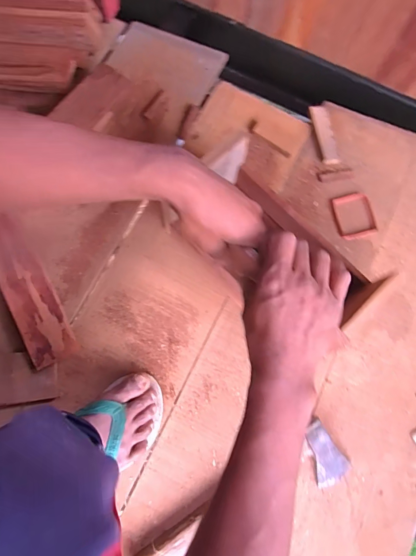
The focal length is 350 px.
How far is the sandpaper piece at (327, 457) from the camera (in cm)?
50.6
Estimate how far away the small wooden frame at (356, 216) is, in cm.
59.8
